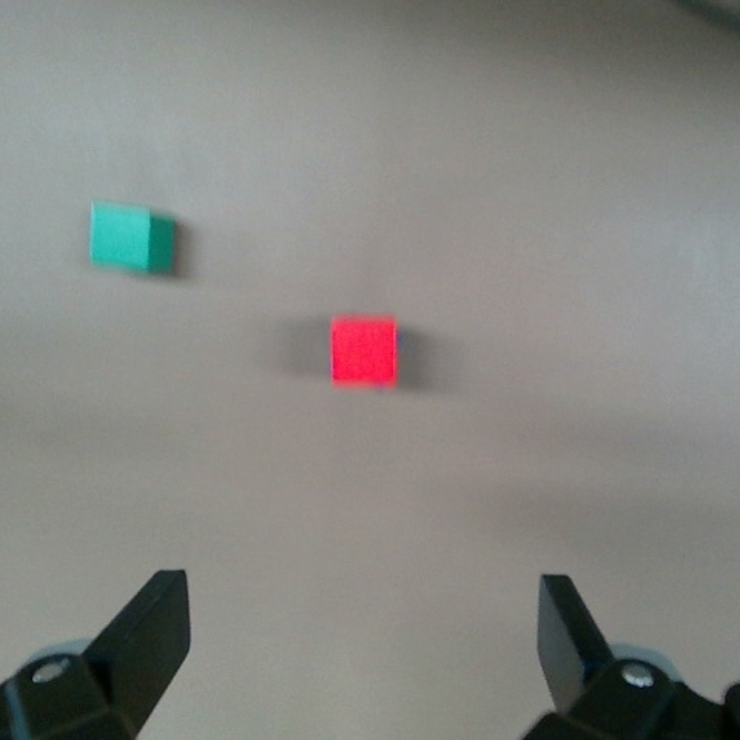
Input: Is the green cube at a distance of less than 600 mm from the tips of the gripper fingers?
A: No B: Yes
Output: B: Yes
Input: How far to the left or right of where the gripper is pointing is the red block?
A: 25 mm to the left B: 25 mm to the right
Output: A: 25 mm to the left
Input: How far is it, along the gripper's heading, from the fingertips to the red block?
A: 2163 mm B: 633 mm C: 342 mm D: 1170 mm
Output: C: 342 mm
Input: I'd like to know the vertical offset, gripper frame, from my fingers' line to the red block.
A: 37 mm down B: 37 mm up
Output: B: 37 mm up
